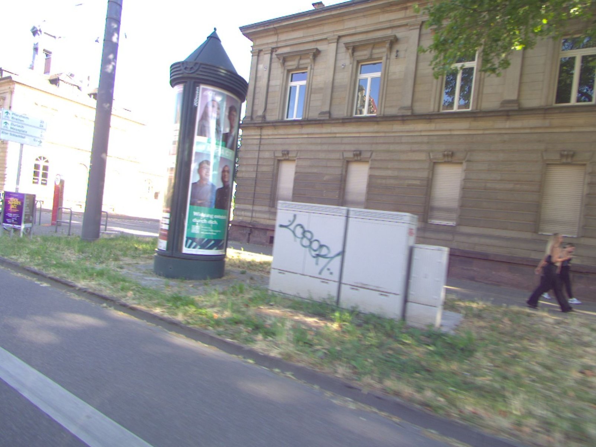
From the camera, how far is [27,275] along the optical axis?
275 inches

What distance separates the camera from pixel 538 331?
5.75 m

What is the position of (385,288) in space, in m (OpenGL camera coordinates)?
(1.36, -0.97, -5.63)

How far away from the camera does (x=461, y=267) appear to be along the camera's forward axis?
12.0m

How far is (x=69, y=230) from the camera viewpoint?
1490 centimetres

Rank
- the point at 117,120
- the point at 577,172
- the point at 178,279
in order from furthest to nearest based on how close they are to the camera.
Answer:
the point at 117,120, the point at 577,172, the point at 178,279

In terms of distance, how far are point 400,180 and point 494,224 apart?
11.6ft

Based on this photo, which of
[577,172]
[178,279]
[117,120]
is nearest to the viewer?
[178,279]

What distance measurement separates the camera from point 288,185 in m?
16.5

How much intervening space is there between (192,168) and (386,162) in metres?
8.21

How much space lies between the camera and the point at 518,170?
37.2ft

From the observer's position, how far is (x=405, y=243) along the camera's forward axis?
18.0ft

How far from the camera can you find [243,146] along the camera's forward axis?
58.1ft

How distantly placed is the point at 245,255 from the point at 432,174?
23.4ft

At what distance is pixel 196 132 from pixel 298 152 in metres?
8.55

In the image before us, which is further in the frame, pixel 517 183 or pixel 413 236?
pixel 517 183

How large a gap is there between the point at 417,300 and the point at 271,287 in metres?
2.64

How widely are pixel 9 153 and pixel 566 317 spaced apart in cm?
4088

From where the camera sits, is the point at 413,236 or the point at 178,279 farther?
the point at 178,279

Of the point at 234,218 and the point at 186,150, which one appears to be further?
the point at 234,218

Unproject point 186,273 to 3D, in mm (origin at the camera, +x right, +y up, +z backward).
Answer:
(-2298, -992, -7724)

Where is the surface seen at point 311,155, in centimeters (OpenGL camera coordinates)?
(60, 275, -1559)

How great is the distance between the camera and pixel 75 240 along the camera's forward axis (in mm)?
11278
